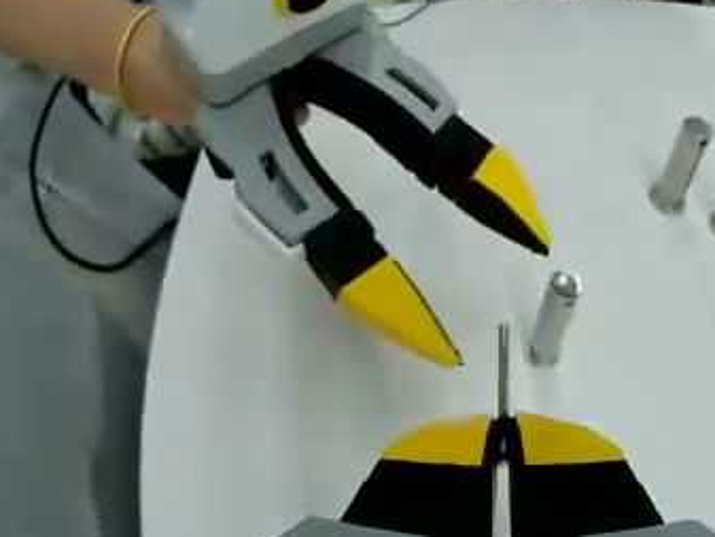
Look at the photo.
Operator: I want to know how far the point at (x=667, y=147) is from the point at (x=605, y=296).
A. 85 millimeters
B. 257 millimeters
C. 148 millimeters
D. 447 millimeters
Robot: C. 148 millimeters
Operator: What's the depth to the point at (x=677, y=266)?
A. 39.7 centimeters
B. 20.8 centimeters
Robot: B. 20.8 centimeters
